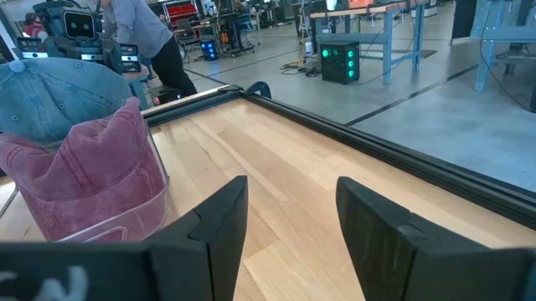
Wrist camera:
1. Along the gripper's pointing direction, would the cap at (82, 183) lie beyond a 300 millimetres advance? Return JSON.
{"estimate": false}
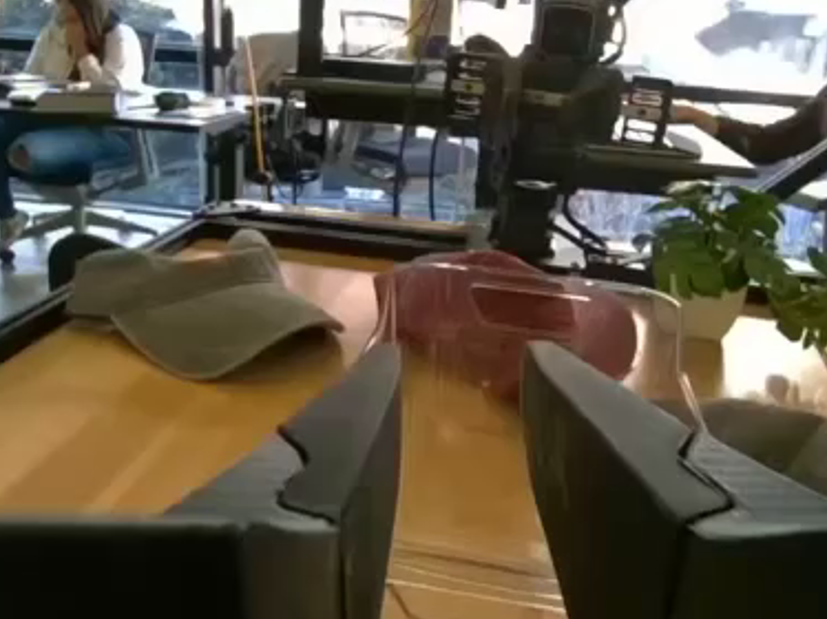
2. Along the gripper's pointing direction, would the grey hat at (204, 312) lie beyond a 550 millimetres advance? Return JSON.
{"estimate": false}
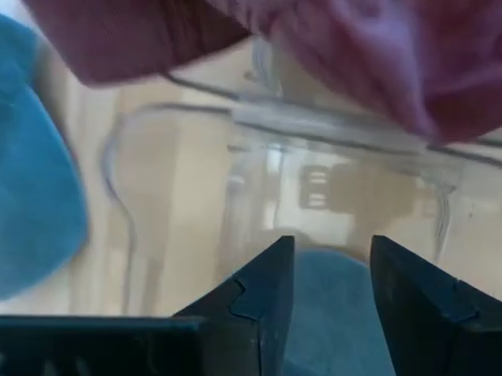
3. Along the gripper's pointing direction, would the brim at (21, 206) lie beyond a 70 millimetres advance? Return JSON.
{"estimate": true}
